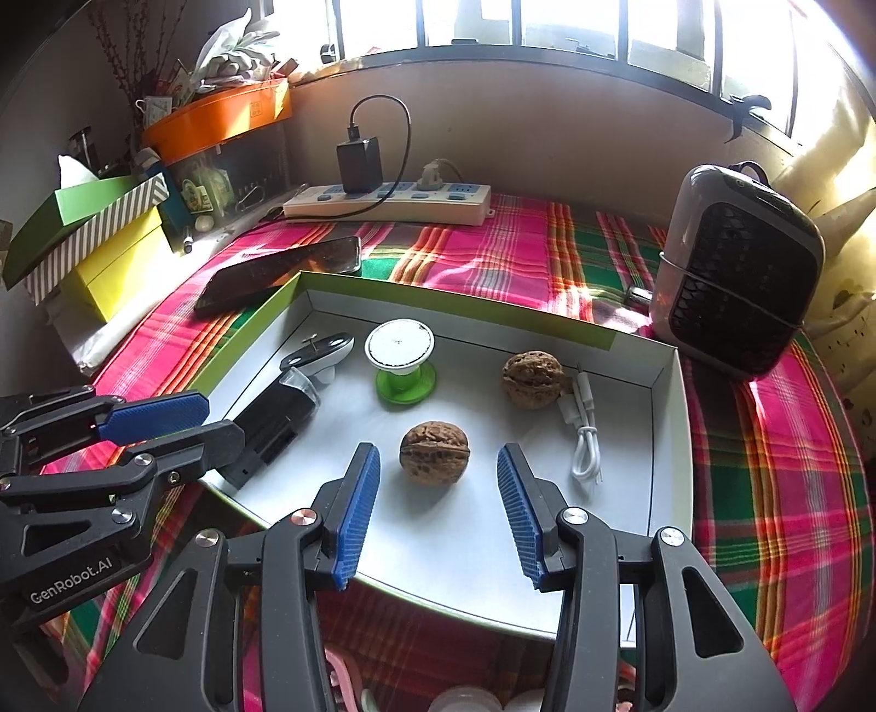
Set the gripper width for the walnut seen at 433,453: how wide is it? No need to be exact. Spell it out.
thirty millimetres
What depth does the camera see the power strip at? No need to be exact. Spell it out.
three hundred twenty-one millimetres
